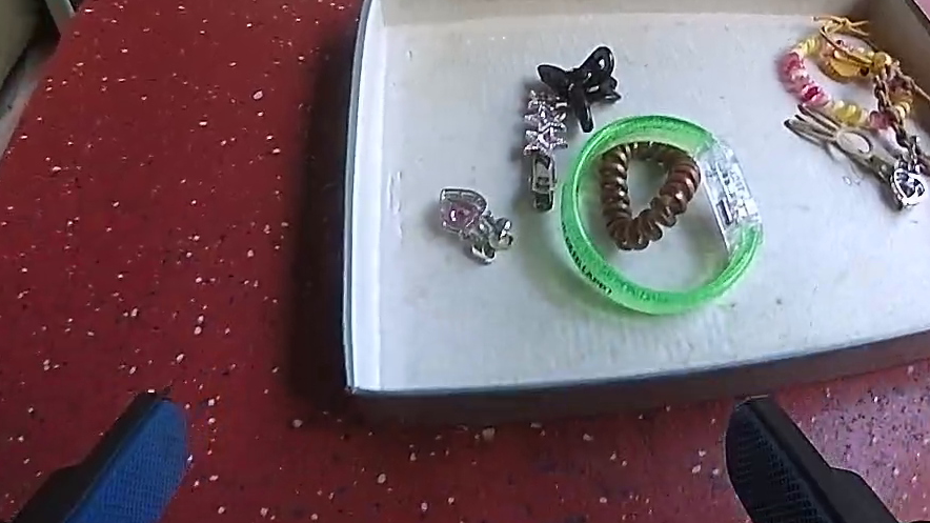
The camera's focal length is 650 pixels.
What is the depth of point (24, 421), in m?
0.202
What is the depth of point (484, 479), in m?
0.188
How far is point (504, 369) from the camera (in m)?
0.206
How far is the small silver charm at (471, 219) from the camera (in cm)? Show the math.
True size ≈ 3.2 cm
Endpoints: (442, 190), (501, 249)
Apparent size = √((501 - 442)² + (249 - 190)²) = 83 px
Distance from the camera = focal length × true size / apparent size = 650 × 3.2 / 83 = 25.1 cm
